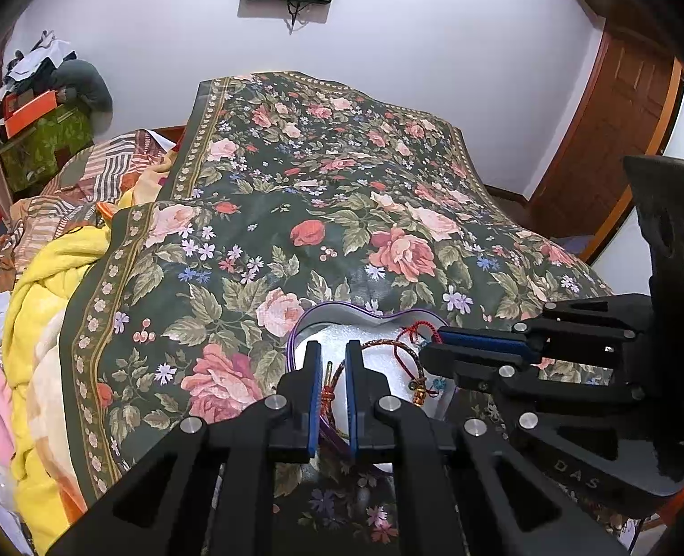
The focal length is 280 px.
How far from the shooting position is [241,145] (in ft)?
1.334

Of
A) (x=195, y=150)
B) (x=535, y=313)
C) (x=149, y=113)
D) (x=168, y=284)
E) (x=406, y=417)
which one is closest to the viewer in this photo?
(x=406, y=417)

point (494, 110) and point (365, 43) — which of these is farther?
point (494, 110)

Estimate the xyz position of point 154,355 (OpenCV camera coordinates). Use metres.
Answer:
(-0.117, 0.048, 0.139)

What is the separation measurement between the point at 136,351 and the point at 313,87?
28.16 inches

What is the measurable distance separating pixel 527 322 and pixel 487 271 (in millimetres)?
132

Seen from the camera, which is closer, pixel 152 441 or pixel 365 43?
pixel 152 441

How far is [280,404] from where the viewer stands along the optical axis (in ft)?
0.247

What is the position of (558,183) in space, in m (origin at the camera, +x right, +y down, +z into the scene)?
(1.648, -0.718, 1.531)

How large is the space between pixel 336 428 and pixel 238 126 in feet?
1.630

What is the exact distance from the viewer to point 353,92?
2.089 feet

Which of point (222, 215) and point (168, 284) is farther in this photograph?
point (222, 215)

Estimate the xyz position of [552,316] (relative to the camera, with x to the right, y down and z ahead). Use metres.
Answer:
(0.113, 0.020, 0.116)

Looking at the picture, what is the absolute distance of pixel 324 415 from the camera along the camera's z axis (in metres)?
0.127

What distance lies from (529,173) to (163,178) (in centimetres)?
242.9

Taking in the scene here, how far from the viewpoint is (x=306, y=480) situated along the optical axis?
122 millimetres

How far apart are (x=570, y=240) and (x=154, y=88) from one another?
2475mm

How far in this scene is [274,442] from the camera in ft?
0.211

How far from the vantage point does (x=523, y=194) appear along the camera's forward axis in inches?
76.57

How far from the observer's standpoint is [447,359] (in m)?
0.120

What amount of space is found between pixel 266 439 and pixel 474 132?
1.932m

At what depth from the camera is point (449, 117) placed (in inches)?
54.06

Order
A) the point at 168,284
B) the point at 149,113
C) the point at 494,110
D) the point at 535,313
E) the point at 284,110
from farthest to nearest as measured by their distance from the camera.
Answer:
the point at 494,110 → the point at 149,113 → the point at 284,110 → the point at 535,313 → the point at 168,284
